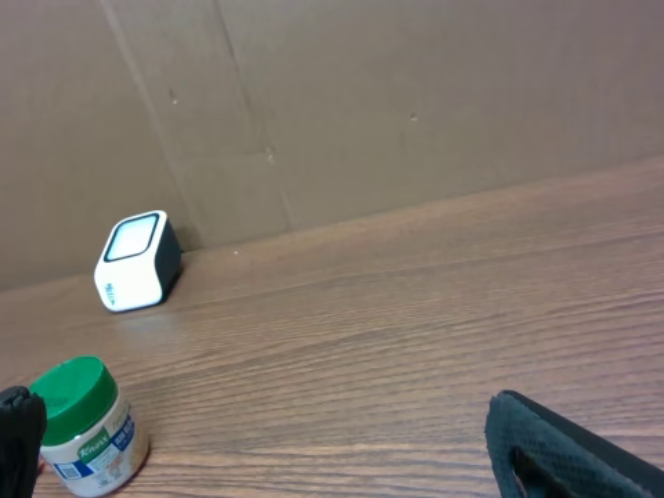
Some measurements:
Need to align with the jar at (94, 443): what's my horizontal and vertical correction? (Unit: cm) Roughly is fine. left 12 and down 18
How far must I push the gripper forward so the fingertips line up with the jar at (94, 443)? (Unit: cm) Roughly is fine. 15
